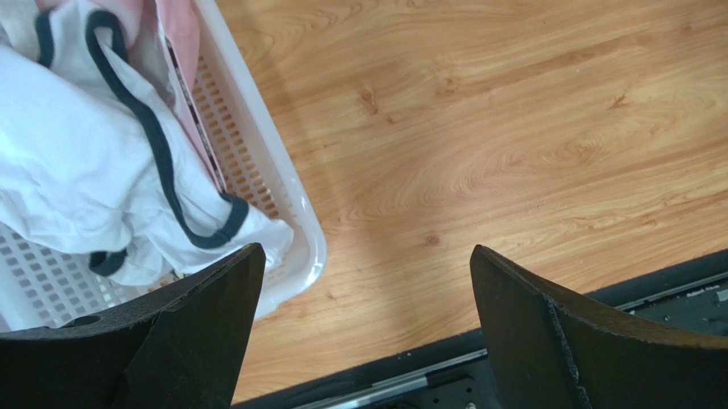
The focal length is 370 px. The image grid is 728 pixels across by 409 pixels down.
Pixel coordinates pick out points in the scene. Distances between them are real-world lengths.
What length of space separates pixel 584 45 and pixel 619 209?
19.2cm

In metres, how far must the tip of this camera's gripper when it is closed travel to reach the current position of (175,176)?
0.260

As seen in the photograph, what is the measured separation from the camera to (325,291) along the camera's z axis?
42.1 cm

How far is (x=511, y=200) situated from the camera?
1.380ft

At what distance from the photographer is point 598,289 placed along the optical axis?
43.4 centimetres

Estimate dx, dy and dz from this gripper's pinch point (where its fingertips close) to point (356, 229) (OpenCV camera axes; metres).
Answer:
(-0.014, 0.006, 0.267)

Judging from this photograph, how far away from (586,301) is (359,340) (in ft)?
1.202

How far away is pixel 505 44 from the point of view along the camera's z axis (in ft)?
1.331

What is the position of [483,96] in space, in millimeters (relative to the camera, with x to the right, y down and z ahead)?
(127, -124, 410)

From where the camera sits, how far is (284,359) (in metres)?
0.426

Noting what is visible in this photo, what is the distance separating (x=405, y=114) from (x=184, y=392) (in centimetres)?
36.3

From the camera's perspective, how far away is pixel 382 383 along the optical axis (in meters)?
0.433

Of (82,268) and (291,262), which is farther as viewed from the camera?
(82,268)

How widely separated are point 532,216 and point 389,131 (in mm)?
191

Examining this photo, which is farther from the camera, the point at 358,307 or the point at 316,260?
the point at 358,307

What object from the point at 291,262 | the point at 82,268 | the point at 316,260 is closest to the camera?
the point at 316,260

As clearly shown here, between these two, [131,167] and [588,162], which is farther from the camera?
[588,162]

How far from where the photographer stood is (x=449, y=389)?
0.428 metres

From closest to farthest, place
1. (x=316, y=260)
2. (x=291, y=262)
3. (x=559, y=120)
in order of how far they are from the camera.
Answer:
(x=316, y=260) → (x=291, y=262) → (x=559, y=120)

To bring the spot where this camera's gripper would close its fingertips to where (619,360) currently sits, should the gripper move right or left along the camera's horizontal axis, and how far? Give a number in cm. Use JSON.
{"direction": "right", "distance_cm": 4.3}

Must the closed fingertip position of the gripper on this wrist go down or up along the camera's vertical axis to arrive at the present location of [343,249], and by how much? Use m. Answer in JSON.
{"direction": "down", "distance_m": 0.027}

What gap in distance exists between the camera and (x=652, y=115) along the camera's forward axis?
0.419m

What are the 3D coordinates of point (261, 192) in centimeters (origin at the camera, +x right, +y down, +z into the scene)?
(-11.7, -1.7, 40.4)

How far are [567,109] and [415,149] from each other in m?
0.179

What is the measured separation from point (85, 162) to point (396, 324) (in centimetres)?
34.5

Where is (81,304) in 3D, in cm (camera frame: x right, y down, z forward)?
(-29.1, 9.8, 36.8)

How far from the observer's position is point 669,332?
7.0 cm
